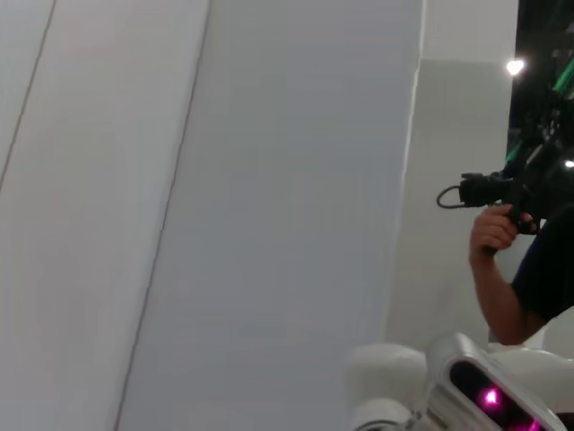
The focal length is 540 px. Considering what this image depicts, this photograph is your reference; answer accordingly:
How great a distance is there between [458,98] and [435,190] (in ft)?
1.056

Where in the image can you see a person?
[525,260]

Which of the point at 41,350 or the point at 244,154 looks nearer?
the point at 41,350

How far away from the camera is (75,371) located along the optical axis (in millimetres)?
695

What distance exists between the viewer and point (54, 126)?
1.974 feet

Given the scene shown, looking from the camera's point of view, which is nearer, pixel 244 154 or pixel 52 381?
pixel 52 381

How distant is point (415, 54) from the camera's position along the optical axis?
2.740 ft

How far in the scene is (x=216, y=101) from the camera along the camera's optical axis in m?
0.883

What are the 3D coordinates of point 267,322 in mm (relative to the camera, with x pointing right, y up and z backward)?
(-19, -153, -797)

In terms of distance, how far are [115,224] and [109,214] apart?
0.77 inches

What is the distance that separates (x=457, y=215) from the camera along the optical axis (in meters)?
1.674

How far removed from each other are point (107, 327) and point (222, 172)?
0.933 ft

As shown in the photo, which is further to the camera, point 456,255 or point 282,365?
point 456,255

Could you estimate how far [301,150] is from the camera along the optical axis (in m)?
0.835

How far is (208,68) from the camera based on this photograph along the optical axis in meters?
0.897

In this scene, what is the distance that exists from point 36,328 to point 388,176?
1.655 ft

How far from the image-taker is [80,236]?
2.196ft

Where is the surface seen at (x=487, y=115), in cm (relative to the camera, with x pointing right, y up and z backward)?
(65.5, 32.6, -174.9)
